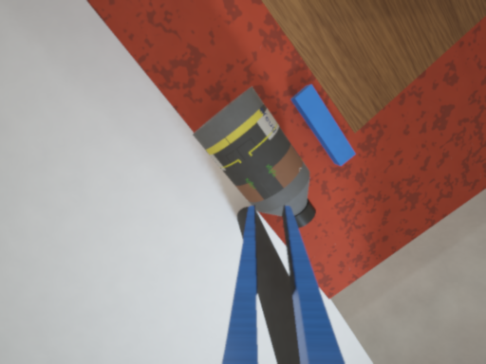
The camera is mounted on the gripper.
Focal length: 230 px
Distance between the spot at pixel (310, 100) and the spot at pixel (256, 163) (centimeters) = 8.9
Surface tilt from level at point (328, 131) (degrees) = 0
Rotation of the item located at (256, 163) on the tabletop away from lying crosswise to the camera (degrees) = 53
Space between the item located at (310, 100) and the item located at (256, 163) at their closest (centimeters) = 3.3
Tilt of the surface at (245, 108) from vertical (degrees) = 64
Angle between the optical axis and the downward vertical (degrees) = 18
